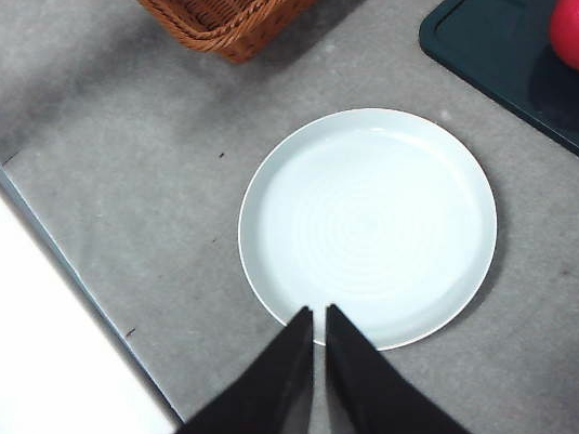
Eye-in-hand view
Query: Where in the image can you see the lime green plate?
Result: no lime green plate visible
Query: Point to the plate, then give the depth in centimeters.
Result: (286, 272), 36.4 centimeters
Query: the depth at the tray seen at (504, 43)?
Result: roughly 38.8 centimeters
